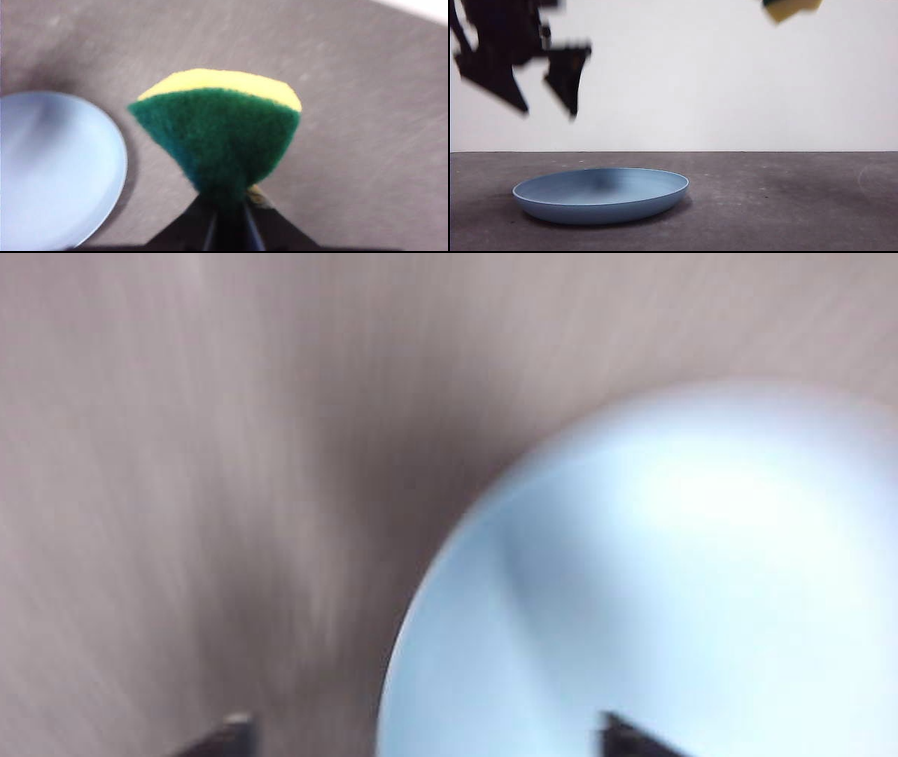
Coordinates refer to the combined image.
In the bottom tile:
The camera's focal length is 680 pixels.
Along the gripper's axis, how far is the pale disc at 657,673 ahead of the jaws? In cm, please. 10.1
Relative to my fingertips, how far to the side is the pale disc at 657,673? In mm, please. 81 to the right
